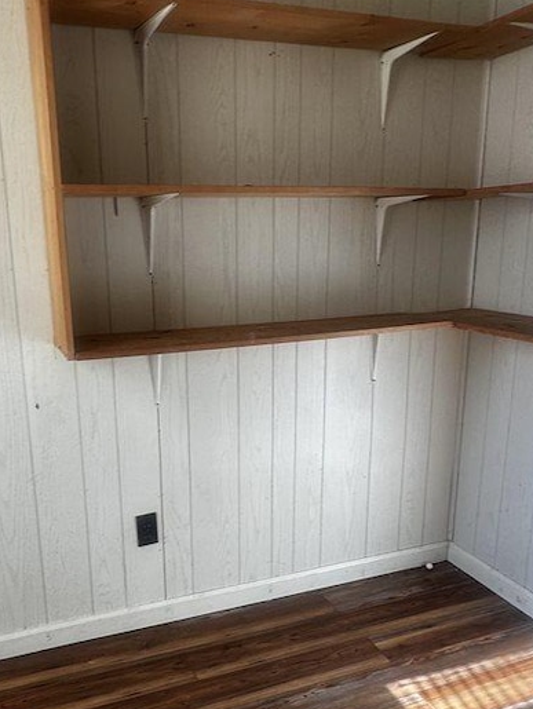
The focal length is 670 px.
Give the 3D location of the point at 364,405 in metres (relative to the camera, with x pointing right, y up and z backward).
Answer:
(0.38, -0.21, -2.65)

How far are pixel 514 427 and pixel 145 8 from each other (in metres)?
1.90

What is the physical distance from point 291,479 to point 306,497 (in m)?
0.11

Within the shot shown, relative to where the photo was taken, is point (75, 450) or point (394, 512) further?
point (394, 512)

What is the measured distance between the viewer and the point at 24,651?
2.24 metres

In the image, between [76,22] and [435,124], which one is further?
[435,124]

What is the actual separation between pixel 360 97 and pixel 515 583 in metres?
1.92

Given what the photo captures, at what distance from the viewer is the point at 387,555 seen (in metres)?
2.83

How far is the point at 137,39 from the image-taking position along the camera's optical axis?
2.10m

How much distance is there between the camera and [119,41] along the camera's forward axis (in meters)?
2.09

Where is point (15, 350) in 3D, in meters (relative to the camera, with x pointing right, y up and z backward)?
(-0.80, 0.01, -2.09)

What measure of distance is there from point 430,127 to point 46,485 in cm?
191

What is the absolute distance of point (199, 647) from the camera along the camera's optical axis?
2.30 metres

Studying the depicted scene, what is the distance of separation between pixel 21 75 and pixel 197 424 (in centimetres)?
123

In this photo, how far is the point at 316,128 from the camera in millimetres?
2412

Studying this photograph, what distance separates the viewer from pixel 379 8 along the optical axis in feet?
7.99

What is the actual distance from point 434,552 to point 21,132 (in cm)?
232

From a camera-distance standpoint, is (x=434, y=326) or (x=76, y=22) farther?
(x=434, y=326)

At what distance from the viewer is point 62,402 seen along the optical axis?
218 centimetres

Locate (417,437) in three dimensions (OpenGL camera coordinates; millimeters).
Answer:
(627, -349, -2784)

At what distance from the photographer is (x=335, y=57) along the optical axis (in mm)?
2404
